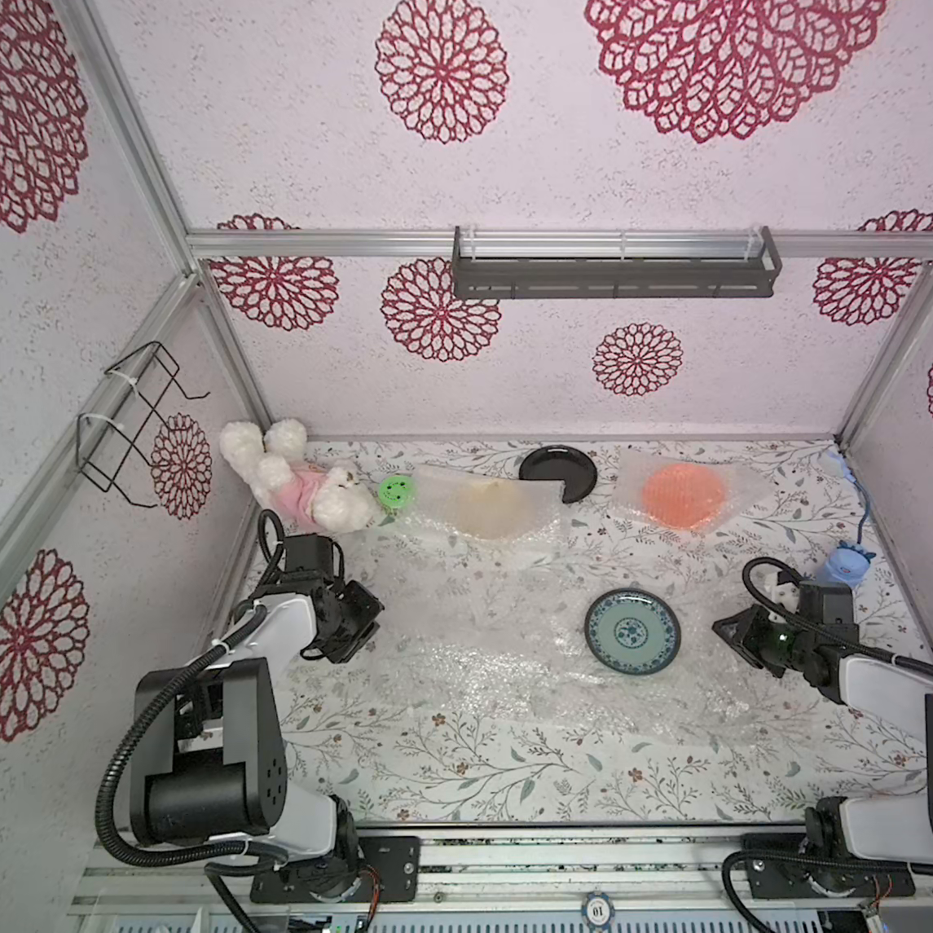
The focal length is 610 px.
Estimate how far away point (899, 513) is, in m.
1.125
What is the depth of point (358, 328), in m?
1.078
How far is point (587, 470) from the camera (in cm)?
116.0
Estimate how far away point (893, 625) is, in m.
0.973
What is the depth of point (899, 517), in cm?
113.1
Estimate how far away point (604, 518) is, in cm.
111.3
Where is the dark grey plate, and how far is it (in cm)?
(556, 461), 118.0 cm
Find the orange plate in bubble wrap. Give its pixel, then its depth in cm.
(692, 490), 110.8 cm
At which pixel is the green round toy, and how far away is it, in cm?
(398, 491), 109.1 cm
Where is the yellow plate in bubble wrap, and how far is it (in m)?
(482, 505), 1.100 m
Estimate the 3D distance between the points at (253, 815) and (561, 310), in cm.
87.1
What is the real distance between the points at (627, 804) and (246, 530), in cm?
82.9
